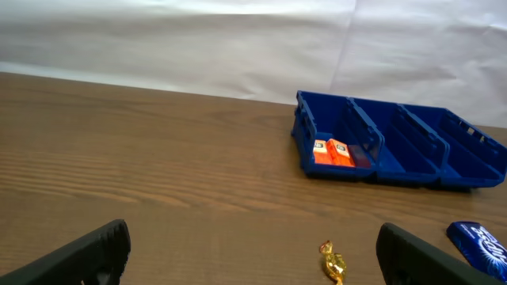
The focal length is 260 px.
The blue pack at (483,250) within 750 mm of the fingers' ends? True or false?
true
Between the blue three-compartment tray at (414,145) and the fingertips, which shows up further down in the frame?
the fingertips
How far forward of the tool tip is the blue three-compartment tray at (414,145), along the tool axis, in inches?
about 12.3 in
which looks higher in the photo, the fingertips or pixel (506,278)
the fingertips
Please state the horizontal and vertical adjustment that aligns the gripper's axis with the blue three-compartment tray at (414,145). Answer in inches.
right by 10.5 in / down by 4.5 in
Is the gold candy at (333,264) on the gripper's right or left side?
right
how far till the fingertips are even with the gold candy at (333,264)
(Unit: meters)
about 0.112 m
